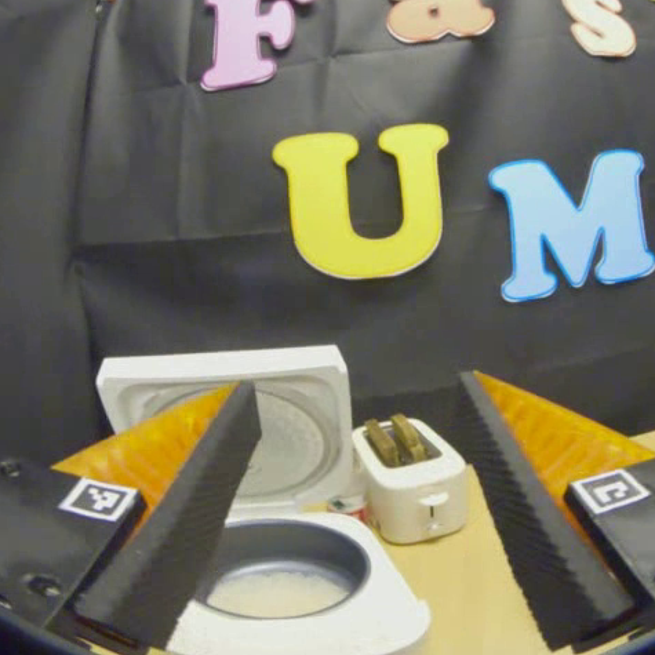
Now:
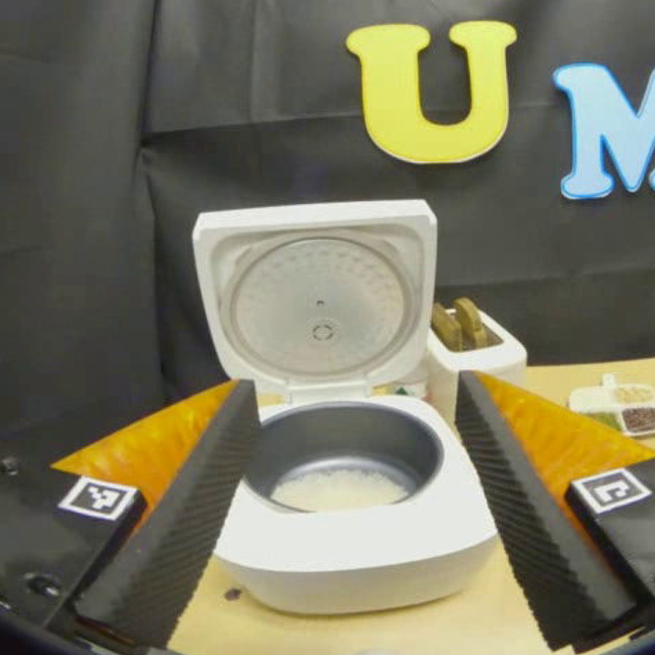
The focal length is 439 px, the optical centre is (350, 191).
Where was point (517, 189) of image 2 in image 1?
[456, 297]
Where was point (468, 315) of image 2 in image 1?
[403, 432]
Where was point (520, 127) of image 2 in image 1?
[456, 234]
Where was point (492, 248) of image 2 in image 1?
[434, 356]
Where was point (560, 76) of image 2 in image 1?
[496, 177]
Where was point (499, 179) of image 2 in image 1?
[437, 289]
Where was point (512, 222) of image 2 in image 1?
[452, 330]
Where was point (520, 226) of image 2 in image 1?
[461, 333]
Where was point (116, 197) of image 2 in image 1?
[49, 307]
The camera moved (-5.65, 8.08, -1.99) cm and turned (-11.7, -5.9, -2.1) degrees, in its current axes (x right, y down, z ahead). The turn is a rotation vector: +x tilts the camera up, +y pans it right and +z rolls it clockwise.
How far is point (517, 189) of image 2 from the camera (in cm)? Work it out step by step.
Same point in image 1: (456, 297)
Lens distortion: too large to triangulate
Estimated depth ≈ 86.7 cm
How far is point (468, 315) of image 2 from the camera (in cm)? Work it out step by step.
Same point in image 1: (403, 432)
Lens distortion: too large to triangulate
Estimated depth ≈ 66.1 cm
